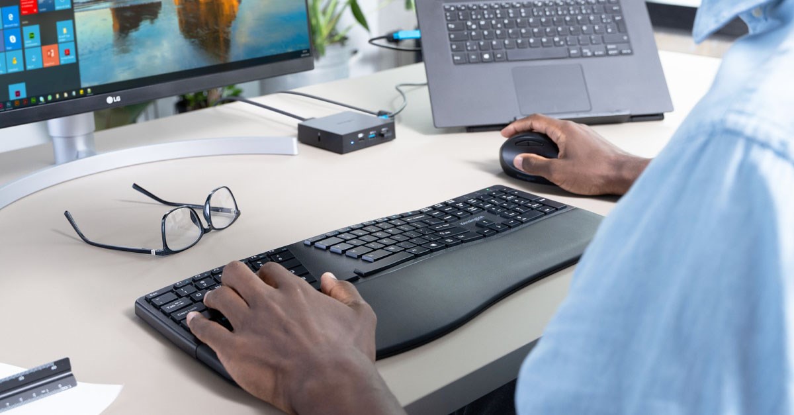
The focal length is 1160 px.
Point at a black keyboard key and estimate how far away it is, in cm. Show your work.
Position in the image: (536, 53)
Edges: (507, 55), (567, 52)
Apparent size = sqrt((567 - 507)^2 + (55 - 52)^2) = 60 px
Actual size: about 8.5 cm
Depth = focal length * actual size / apparent size = 1160 * 8.5 / 60 = 164.3 cm
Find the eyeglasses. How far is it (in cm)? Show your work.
Position in the image: (182, 222)
Edges: (86, 242), (238, 209)
Apparent size = sqrt((238 - 86)^2 + (242 - 209)^2) = 156 px
Actual size: about 17.0 cm
Depth = focal length * actual size / apparent size = 1160 * 17.0 / 156 = 126.4 cm
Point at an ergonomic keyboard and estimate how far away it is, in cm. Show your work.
Position in the image: (408, 265)
Edges: (141, 316), (595, 228)
Apparent size = sqrt((595 - 141)^2 + (316 - 228)^2) = 462 px
Actual size: about 47.0 cm
Depth = focal length * actual size / apparent size = 1160 * 47.0 / 462 = 118.0 cm
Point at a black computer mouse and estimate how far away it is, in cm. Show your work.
Position in the image: (525, 147)
Edges: (500, 163), (554, 143)
Apparent size = sqrt((554 - 500)^2 + (163 - 143)^2) = 58 px
Actual size: about 7.0 cm
Depth = focal length * actual size / apparent size = 1160 * 7.0 / 58 = 140.0 cm
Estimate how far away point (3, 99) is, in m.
1.32
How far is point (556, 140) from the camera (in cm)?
142.4
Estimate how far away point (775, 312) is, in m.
0.80
